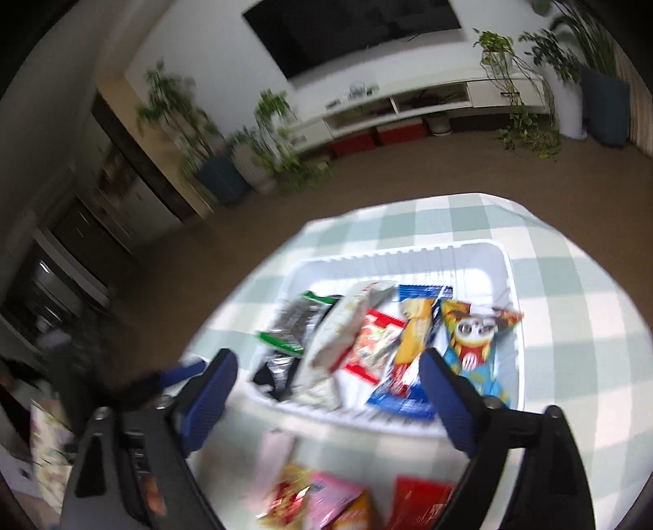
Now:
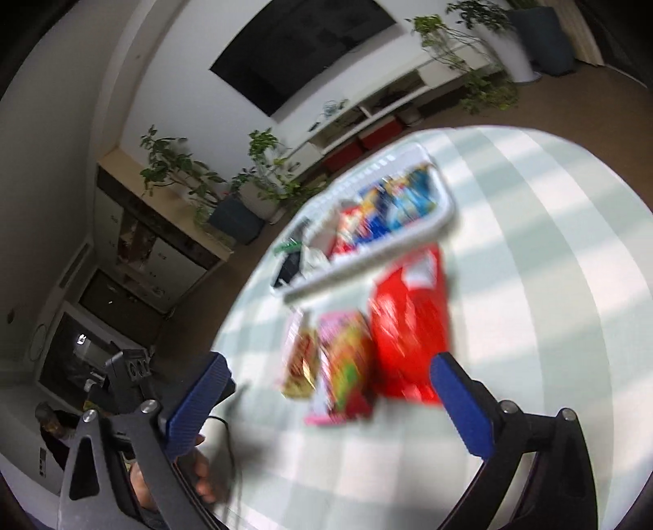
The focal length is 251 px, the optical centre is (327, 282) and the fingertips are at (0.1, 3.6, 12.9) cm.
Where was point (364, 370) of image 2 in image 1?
out of view
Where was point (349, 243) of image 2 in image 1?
[367, 368]
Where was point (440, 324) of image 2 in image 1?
out of view
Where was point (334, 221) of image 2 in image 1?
[354, 325]
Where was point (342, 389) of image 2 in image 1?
out of view
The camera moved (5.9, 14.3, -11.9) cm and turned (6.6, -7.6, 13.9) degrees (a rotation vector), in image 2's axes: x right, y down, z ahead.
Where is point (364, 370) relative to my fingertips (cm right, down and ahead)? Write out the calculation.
Match in image 1: out of view, so can't triangulate
Depth by eye: about 17.2 cm
Right of the camera: about 2.7 cm
Down from the camera: about 6.4 cm
From the fingertips = (right, down, depth) - fingertips = (2.7, 6.4, 17.2) - (0.1, 3.6, 12.9) = (2.6, 2.8, 4.3) cm
Between the fingers? no
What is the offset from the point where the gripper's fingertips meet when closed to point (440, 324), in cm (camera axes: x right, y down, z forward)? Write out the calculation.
Match in image 1: out of view, so can't triangulate
Depth by eye: about 16.8 cm
Right of the camera: about 8.2 cm
Down from the camera: about 3.1 cm
From the fingertips = (right, down, depth) - fingertips = (8.2, 3.1, 16.8) - (0.1, 3.6, 12.9) = (8.1, -0.5, 3.9) cm
Between the fingers? no
